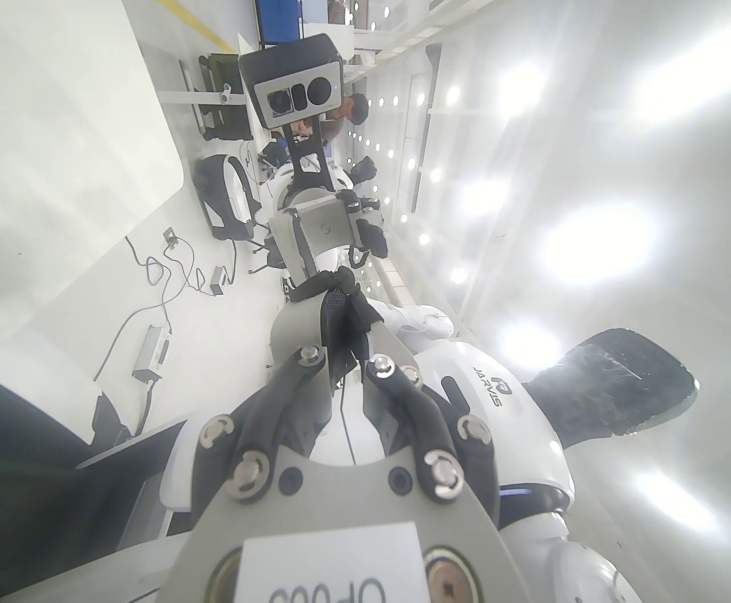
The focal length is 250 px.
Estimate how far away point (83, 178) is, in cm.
30.8
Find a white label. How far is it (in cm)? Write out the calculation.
Location: (325, 562)
Endpoints: (239, 562), (422, 562)
Span in pixels = 422 - 239 = 183 px
Actual span ≈ 3.6 cm
Depth = focal length · actual span / span in pixels = 250 · 3.6 / 183 = 4.9 cm
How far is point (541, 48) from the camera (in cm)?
350.2
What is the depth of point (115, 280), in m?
1.19
